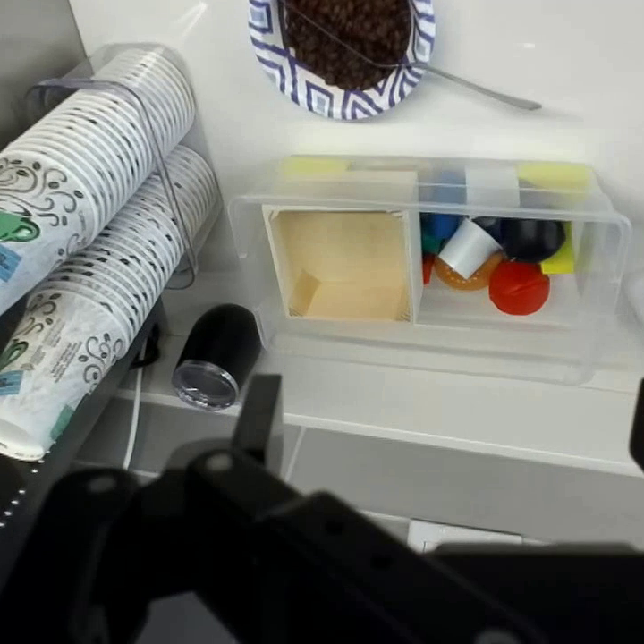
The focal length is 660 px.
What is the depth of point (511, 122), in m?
0.575
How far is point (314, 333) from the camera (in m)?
0.834
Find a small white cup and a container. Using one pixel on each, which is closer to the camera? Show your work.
Small white cup: at (472, 244), depth ≈ 61.7 cm
Container: at (456, 332), depth ≈ 77.1 cm
Comparison: 61.7 < 77.1
Answer: small white cup
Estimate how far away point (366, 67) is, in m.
0.552
